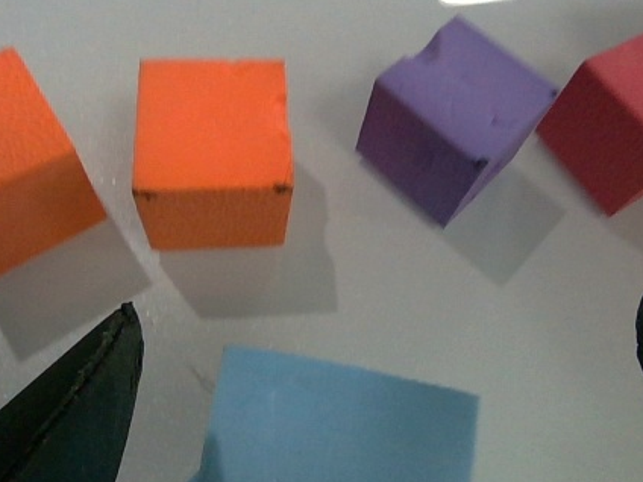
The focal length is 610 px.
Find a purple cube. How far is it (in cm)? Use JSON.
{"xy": [451, 112], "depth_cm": 24.9}
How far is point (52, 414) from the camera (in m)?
0.08
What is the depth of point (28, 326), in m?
0.25
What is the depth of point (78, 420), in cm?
8.0
